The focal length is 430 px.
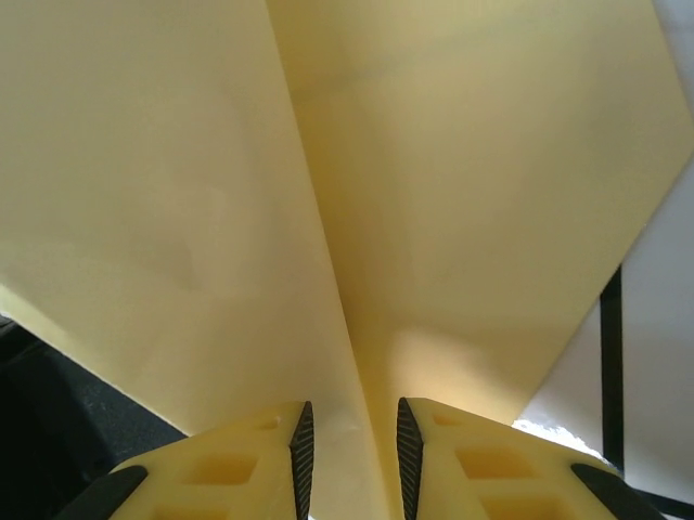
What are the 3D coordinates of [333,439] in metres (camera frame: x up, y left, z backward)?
(-0.048, 0.004, -0.117)

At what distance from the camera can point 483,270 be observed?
0.335ft

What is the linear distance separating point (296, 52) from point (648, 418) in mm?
128

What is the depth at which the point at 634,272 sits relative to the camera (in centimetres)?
8.3

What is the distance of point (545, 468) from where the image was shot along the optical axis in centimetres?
6.4

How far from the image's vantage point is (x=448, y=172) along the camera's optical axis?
0.340 ft

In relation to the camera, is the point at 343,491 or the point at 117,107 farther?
the point at 343,491

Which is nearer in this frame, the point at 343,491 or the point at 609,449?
the point at 609,449

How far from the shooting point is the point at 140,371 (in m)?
0.09

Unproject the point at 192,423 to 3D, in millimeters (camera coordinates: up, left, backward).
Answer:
(-36, 35, -97)

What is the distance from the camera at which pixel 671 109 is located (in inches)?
2.99

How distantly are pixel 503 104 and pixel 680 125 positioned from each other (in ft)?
0.11

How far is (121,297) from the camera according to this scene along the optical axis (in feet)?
0.29

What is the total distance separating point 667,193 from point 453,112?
47 mm

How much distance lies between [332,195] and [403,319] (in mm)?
41

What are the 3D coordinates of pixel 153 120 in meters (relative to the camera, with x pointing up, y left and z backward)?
(0.029, 0.039, -0.086)

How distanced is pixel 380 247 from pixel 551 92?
5.5 centimetres

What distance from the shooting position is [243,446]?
0.07 meters

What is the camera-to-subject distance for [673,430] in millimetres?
84

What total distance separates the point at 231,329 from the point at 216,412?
1.9cm
